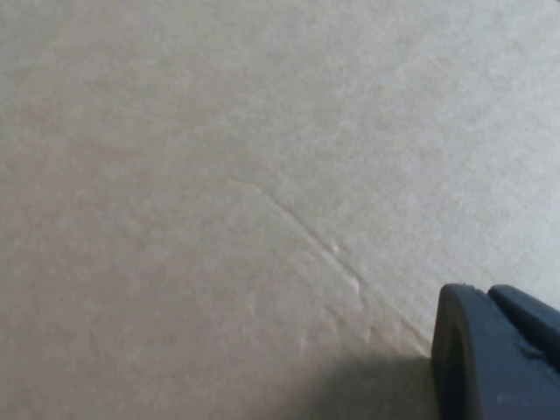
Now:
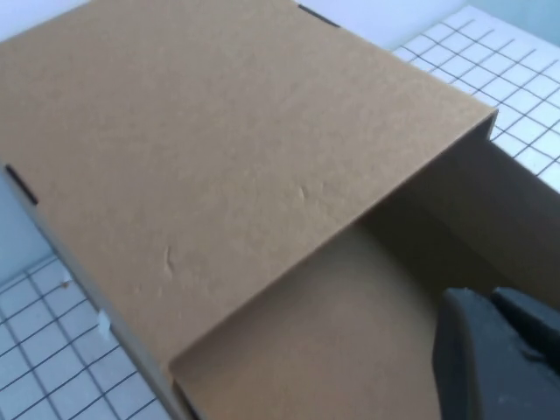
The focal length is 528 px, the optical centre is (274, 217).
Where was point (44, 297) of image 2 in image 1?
out of view
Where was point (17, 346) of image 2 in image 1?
out of view
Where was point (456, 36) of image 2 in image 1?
out of view
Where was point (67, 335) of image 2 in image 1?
out of view
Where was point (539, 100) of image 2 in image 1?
out of view
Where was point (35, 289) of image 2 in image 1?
out of view
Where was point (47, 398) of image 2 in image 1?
out of view
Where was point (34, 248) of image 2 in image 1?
out of view
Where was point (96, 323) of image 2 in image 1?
out of view
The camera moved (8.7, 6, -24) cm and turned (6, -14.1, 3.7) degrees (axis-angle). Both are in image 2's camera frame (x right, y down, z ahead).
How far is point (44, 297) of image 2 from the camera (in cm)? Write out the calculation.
Same point in image 1: out of view, so can't triangulate
Depth ≈ 63.4 cm
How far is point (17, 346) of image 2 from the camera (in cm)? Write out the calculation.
Same point in image 1: out of view, so can't triangulate
Depth ≈ 59.7 cm
